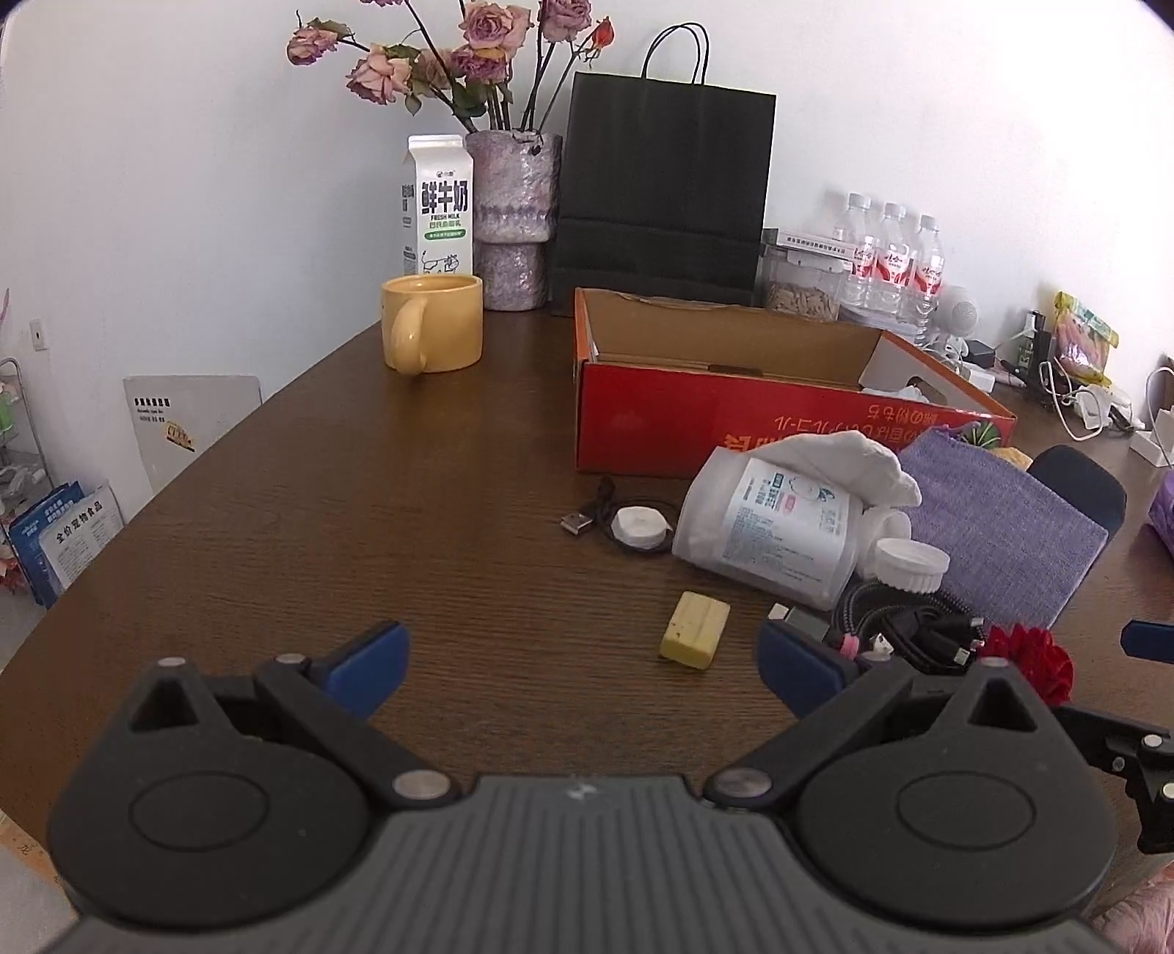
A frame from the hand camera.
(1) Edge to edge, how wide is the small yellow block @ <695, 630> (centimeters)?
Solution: 2.2 centimeters.
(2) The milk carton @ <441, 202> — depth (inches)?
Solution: 22.2 inches.
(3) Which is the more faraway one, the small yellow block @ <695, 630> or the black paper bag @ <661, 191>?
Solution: The black paper bag.
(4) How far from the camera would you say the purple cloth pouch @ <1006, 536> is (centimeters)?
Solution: 22.3 centimeters.
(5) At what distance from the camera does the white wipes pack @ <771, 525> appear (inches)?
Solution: 9.0 inches.
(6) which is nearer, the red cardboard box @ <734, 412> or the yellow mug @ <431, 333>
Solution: The red cardboard box.
